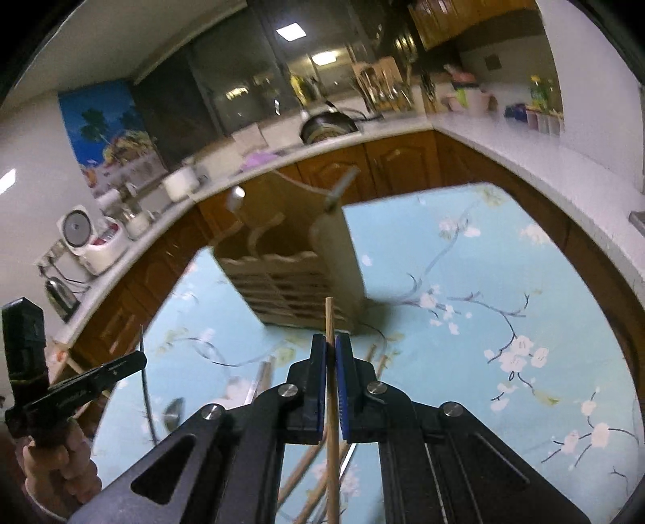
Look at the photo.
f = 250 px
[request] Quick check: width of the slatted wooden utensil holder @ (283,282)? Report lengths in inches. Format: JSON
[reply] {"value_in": 7}
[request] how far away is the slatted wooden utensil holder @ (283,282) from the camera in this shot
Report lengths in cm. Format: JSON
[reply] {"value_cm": 24}
